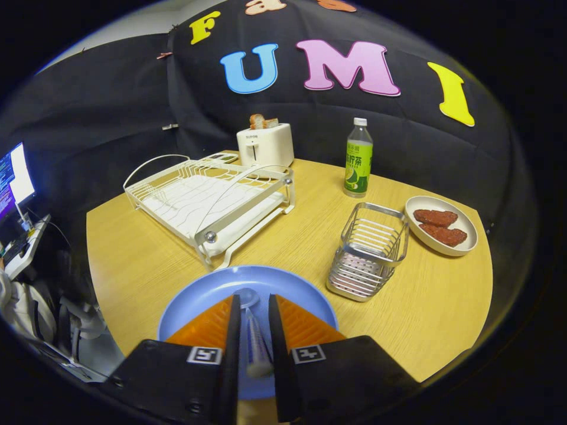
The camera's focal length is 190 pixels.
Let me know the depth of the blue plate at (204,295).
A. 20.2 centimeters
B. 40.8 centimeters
A
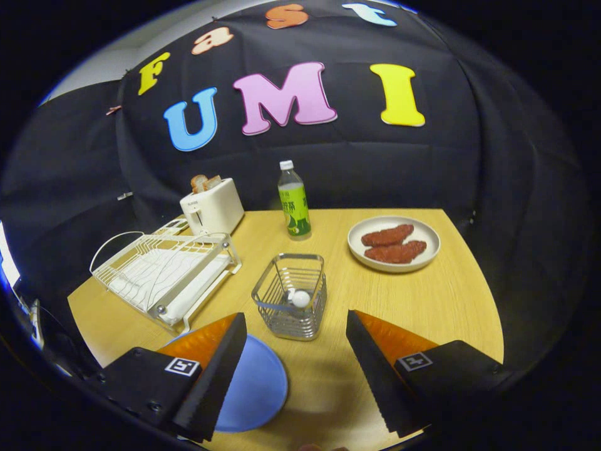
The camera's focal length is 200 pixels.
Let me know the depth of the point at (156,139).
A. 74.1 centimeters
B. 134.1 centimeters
A
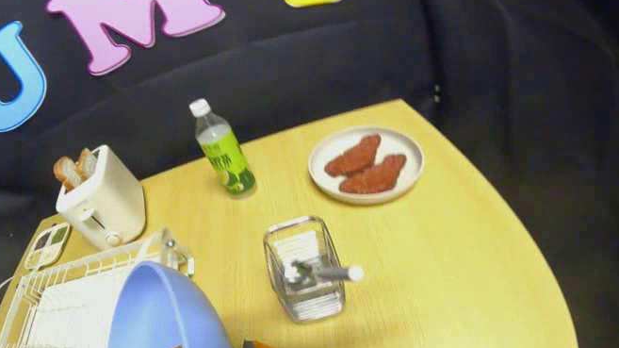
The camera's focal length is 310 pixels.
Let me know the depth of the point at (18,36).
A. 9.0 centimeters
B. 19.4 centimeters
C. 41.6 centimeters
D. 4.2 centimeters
C
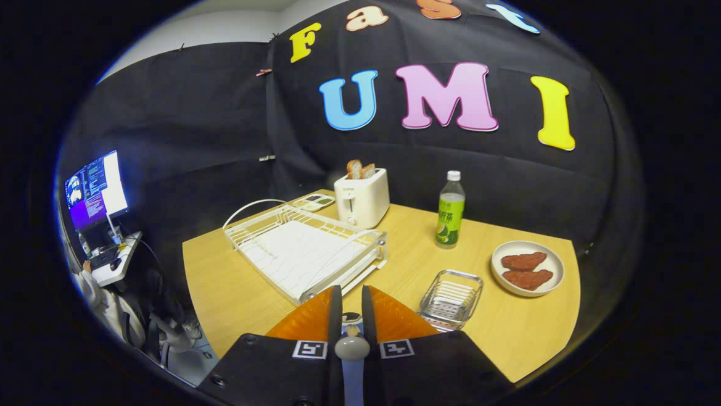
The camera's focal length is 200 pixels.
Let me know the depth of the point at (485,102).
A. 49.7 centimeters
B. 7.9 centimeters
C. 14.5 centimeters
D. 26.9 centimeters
A
